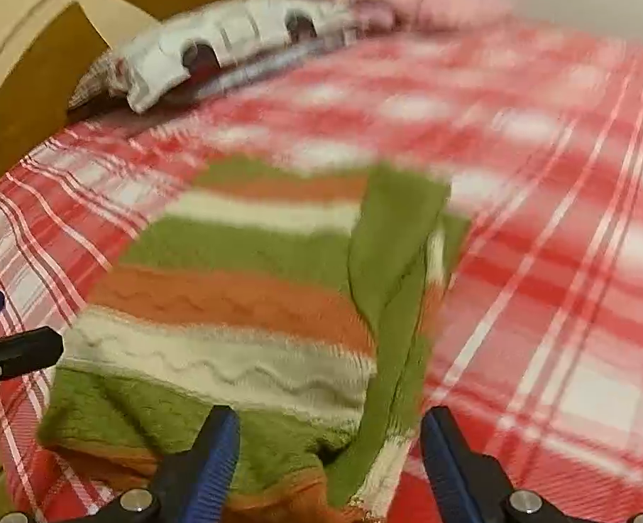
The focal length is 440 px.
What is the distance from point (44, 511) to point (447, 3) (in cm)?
125.3

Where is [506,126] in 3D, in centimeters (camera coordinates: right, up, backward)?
(20.9, 15.7, -45.0)

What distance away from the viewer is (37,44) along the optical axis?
718 millimetres

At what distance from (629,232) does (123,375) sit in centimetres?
35.7

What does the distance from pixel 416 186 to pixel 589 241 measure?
0.139m

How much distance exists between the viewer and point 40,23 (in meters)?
0.701

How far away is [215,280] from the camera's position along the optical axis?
231 mm

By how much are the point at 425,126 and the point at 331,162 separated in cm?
13.1

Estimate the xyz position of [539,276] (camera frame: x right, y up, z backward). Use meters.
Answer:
(0.139, -0.008, -0.256)

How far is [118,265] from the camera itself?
0.260m

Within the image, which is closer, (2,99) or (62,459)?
(62,459)

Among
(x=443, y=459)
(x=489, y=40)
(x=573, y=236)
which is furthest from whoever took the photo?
(x=489, y=40)

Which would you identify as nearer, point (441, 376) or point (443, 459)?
point (443, 459)

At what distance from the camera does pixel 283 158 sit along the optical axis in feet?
1.493

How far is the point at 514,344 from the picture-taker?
21.6cm

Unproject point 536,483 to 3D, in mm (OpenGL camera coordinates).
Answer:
(92, -93, -152)

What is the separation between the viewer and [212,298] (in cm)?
22.1

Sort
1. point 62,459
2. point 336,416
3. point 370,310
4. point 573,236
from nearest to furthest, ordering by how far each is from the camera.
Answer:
point 336,416 → point 370,310 → point 62,459 → point 573,236

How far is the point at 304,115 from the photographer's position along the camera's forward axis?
0.569 m

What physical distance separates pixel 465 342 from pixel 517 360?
0.031 metres

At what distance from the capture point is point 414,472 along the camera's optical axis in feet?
0.545

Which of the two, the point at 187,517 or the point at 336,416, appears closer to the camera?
the point at 187,517

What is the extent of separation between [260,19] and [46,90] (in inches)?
19.38
